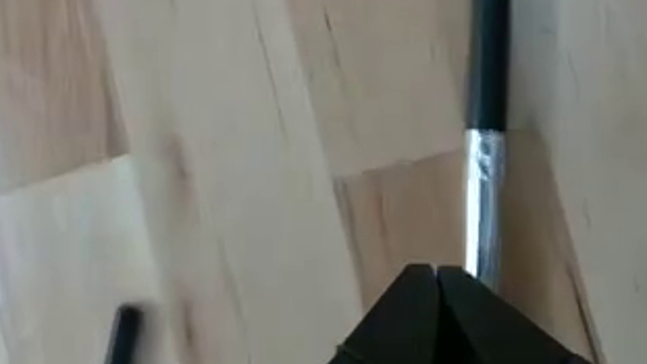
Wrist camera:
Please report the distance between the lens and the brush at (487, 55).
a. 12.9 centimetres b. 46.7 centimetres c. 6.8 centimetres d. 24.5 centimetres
a.
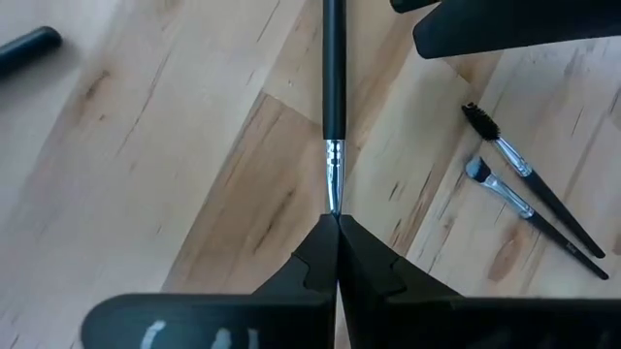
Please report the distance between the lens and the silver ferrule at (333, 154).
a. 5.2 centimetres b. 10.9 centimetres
b.
